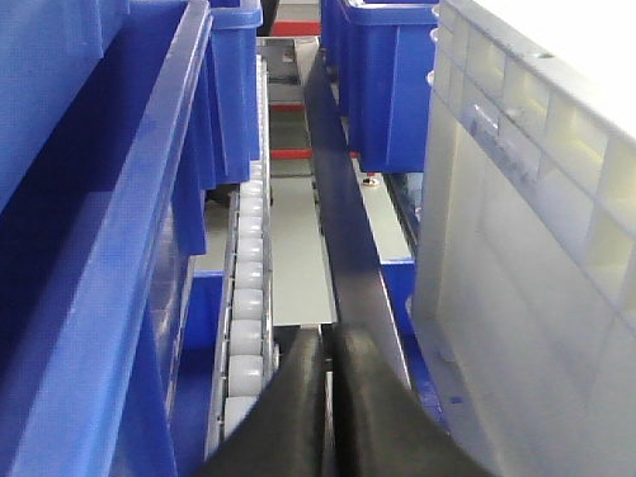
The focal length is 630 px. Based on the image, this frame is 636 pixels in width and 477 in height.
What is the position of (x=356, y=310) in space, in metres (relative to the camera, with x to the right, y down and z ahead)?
(0.025, 0.047, 0.414)

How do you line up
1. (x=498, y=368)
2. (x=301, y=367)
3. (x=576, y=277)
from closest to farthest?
(x=301, y=367) → (x=576, y=277) → (x=498, y=368)

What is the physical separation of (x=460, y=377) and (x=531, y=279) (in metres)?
0.111

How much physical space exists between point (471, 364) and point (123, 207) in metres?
0.213

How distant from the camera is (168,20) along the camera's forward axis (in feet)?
1.550

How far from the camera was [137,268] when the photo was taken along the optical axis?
0.631ft

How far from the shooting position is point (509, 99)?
9.94 inches

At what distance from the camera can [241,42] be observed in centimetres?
54.2

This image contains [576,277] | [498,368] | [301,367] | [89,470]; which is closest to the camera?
[301,367]

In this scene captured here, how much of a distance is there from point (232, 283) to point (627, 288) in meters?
0.341

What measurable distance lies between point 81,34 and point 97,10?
1.9cm

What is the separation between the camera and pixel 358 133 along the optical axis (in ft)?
2.062

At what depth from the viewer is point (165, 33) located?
18.79 inches

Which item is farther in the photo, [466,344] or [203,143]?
[203,143]

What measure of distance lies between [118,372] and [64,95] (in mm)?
248

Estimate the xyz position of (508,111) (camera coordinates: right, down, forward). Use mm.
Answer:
(78, -52, 253)

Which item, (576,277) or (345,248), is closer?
(576,277)

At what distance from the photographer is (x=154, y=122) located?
287 millimetres

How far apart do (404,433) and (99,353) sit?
0.334 ft

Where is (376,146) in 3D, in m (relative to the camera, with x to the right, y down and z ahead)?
(0.057, -0.091, 0.613)

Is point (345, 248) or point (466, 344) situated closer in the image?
point (466, 344)

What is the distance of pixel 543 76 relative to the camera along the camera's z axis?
218mm

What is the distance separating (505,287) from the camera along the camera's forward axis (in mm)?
296
